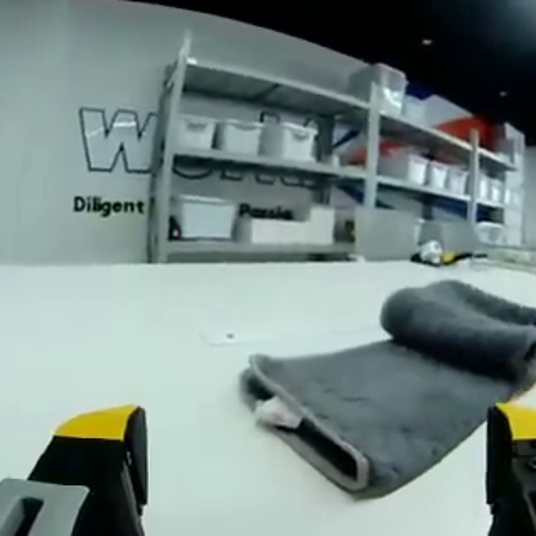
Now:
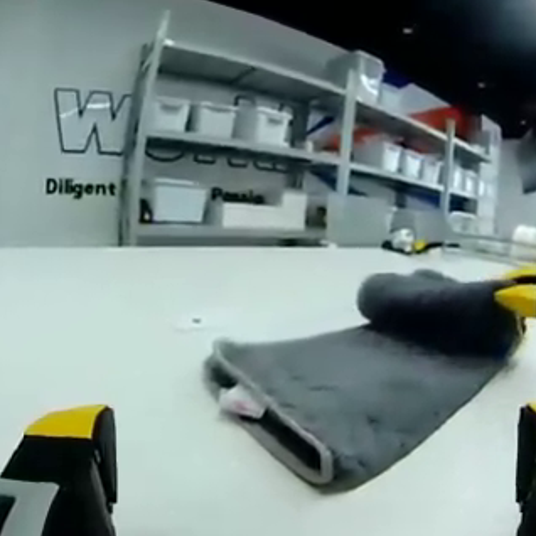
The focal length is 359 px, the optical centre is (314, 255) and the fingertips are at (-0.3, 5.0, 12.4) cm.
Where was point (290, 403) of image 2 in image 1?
[325, 414]
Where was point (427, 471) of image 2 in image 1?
[455, 477]
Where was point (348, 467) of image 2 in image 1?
[383, 474]
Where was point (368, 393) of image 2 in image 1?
[399, 404]
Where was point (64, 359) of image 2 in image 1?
[97, 372]
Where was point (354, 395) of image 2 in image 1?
[386, 405]
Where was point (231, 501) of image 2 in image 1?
[268, 508]
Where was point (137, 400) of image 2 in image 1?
[171, 410]
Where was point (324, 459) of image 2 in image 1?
[360, 466]
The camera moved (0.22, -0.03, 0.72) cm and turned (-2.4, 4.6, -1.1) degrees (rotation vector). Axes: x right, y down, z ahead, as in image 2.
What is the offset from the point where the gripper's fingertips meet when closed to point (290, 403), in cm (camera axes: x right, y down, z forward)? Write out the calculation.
Same point in image 1: (325, 414)
Lens distortion: too large to triangulate
Depth by eye ≈ 21.9 cm
Right of the camera ≈ -1.5 cm
Down from the camera ≈ 9.7 cm
Offset = (right, down, depth) - fingertips = (-1.5, 9.7, 21.9) - (-0.3, 5.0, 12.4) = (-1.2, 4.7, 9.5) cm
Between the fingers? no
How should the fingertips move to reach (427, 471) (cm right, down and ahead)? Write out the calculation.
Same point in image 1: (455, 477)
Lens distortion: too large to triangulate
Depth by eye ≈ 17.4 cm
Right of the camera ≈ 6.6 cm
Down from the camera ≈ 12.6 cm
Offset = (right, down, depth) - fingertips = (6.6, 12.6, 17.4) - (-0.3, 5.0, 12.4) = (6.9, 7.6, 5.0) cm
Between the fingers? no
